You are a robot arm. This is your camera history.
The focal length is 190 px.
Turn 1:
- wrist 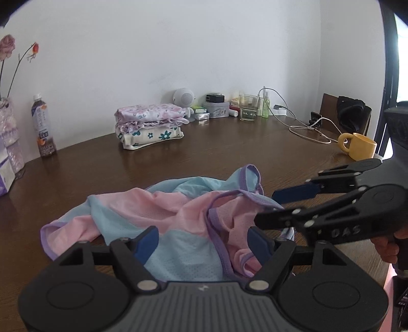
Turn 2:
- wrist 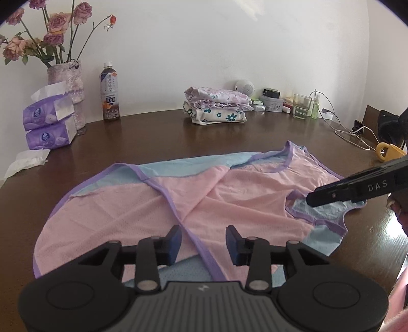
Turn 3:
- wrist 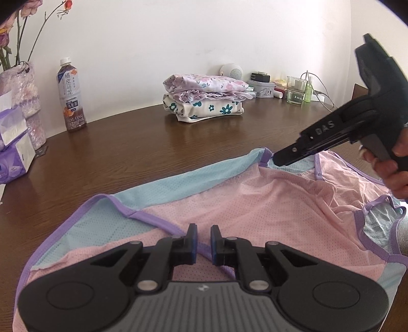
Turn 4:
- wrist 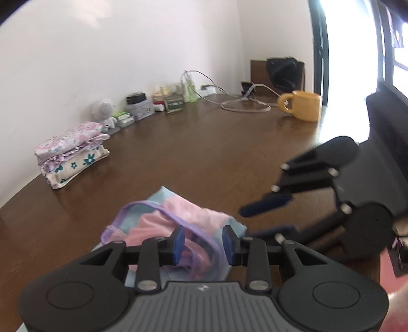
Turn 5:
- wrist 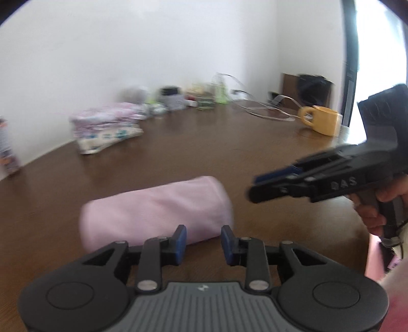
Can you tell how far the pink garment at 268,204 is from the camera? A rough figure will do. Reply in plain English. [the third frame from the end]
I'd estimate 20 cm.
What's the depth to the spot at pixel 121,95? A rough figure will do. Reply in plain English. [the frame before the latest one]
Its depth is about 64 cm.
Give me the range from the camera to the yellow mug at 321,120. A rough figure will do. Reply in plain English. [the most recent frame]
Maybe 50 cm.
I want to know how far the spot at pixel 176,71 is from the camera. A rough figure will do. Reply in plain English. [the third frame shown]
54 cm or so.
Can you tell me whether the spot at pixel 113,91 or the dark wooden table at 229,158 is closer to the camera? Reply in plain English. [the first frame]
The dark wooden table at 229,158, I think.
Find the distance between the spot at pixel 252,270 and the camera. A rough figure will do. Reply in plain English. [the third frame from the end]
7 cm.
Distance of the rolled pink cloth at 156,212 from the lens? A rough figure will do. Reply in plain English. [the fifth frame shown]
Depth: 18 cm.
